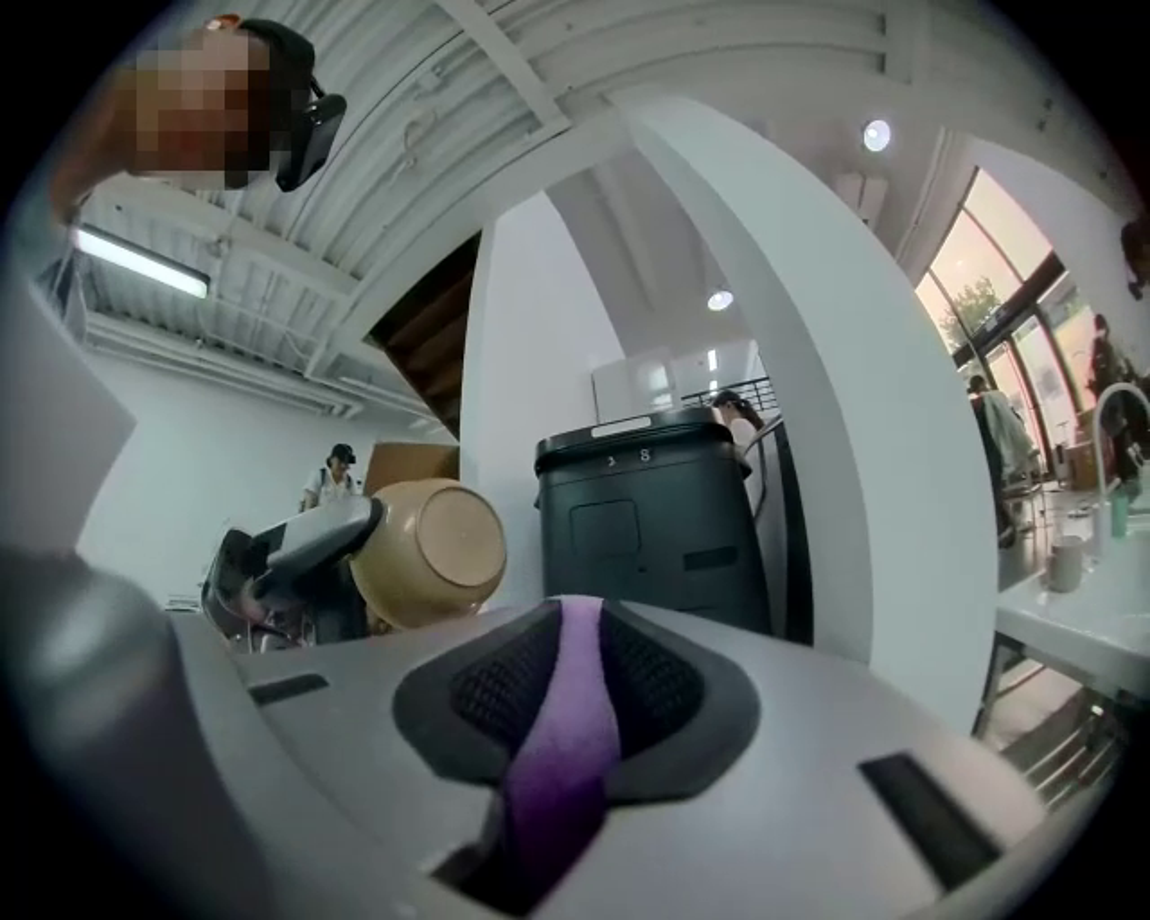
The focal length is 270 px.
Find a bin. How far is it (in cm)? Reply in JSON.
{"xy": [669, 523], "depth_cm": 55.6}
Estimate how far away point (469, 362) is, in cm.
87.2
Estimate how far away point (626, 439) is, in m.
0.581
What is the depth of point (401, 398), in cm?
248.6
